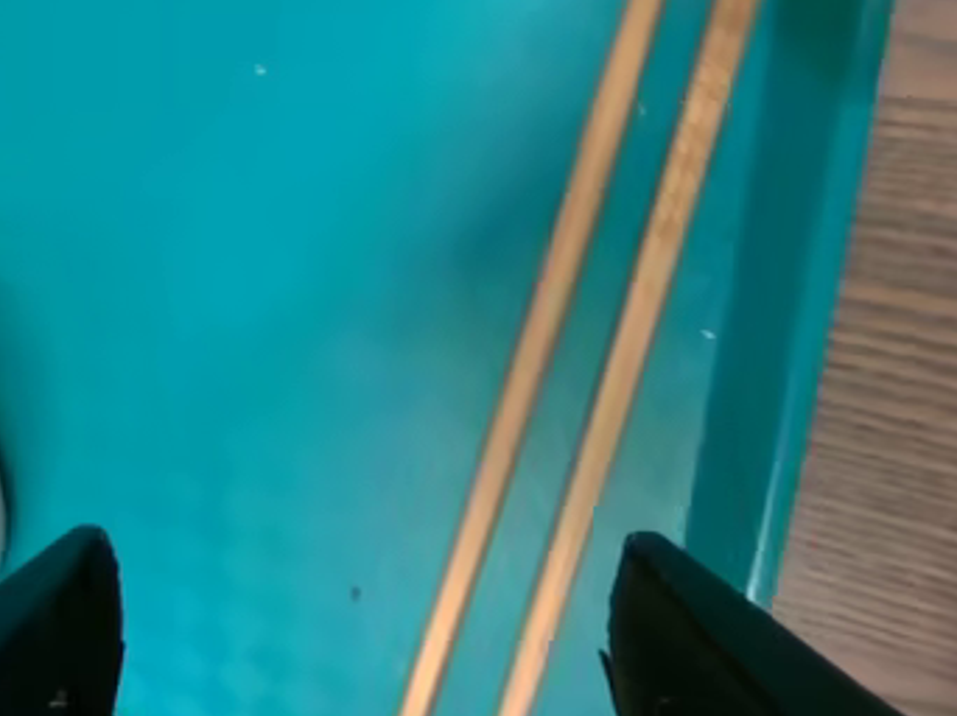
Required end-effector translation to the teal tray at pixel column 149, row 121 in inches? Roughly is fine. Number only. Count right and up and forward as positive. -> -2, +0, +5
